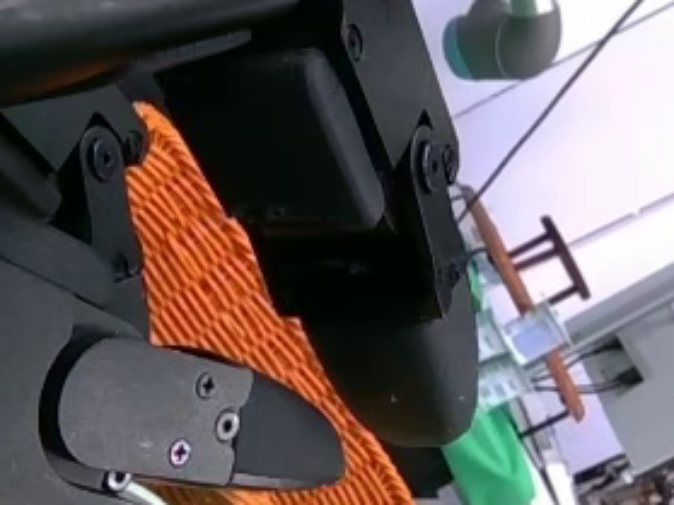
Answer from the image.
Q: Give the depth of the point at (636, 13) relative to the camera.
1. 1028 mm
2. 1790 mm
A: 2
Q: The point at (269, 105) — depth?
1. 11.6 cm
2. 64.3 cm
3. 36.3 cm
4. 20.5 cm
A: 1
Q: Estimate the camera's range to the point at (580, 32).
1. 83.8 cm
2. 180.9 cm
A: 2
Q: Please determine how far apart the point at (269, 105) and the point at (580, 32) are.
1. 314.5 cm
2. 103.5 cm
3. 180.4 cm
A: 3
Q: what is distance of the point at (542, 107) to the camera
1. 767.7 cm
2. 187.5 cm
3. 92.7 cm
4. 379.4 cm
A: 2
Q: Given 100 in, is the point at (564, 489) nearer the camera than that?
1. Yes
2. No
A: 1
